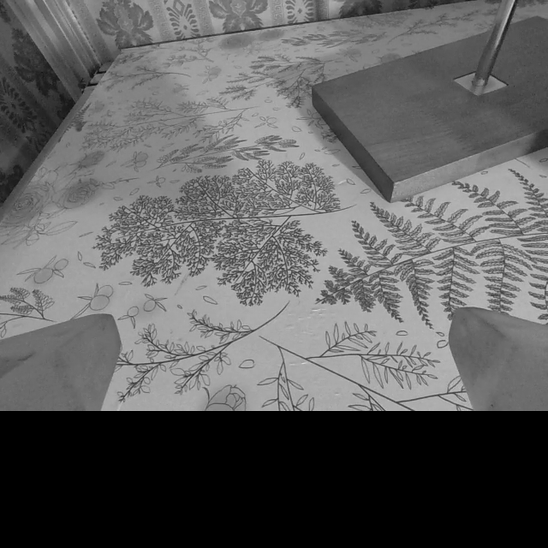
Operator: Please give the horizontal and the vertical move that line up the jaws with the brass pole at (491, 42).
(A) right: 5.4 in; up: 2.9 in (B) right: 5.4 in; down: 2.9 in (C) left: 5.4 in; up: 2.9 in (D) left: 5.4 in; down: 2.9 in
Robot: (A)
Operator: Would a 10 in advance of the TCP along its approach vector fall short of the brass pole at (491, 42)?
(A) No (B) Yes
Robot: (A)
